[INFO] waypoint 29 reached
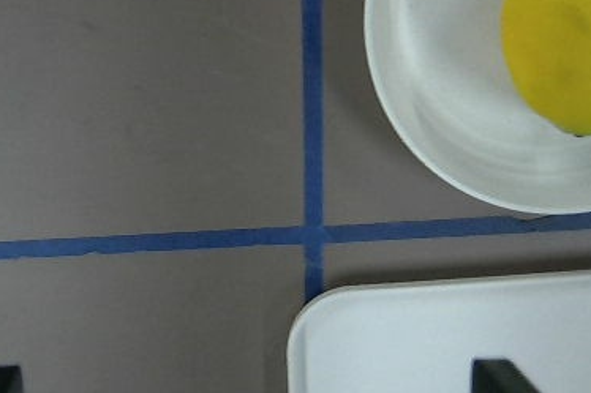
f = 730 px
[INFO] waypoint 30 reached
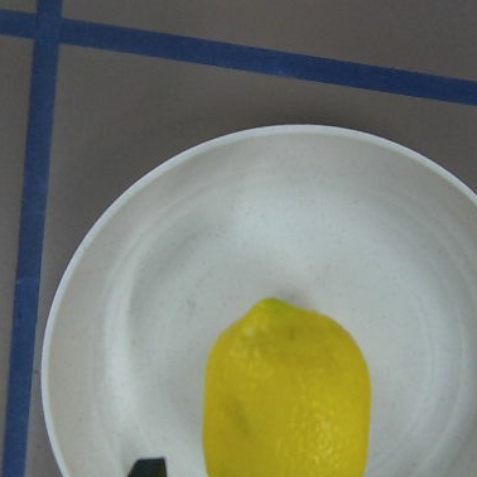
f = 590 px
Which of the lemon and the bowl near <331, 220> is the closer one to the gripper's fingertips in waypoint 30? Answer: the lemon
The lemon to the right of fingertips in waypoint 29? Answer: yes
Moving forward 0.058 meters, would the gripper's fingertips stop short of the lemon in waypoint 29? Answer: yes
